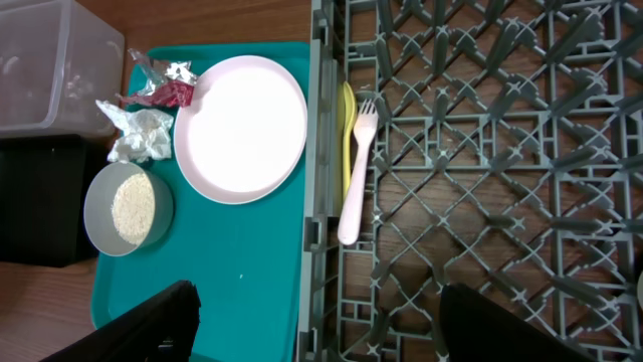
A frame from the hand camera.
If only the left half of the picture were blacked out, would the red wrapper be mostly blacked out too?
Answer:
Yes.
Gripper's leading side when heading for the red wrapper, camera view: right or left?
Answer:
Left.
